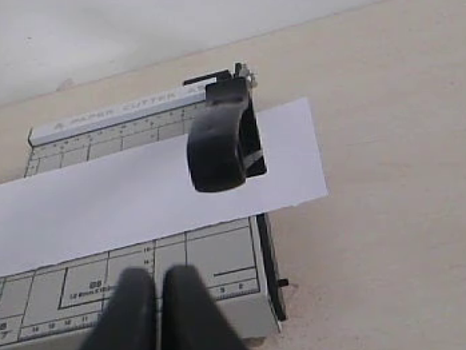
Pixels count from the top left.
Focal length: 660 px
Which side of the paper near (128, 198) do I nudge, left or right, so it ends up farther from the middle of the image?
right
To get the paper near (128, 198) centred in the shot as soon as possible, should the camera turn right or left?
left
